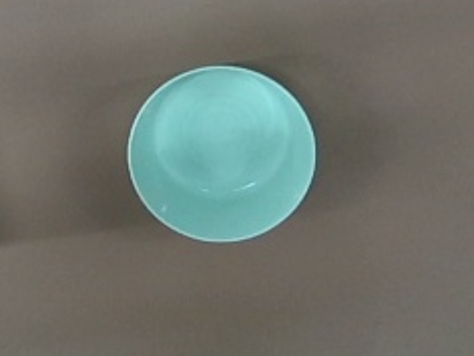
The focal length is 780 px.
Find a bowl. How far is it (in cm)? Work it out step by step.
Position in the image: (221, 151)
Opposite edges: (129, 154), (314, 154)
Size in the image = 314 - 129 = 185 px
True size ≈ 12.3 cm
Distance = focal length · true size / size in the image = 780 · 12.3 / 185 = 51.9 cm
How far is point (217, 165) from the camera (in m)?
0.547
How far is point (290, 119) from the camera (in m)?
0.531
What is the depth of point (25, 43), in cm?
52.1
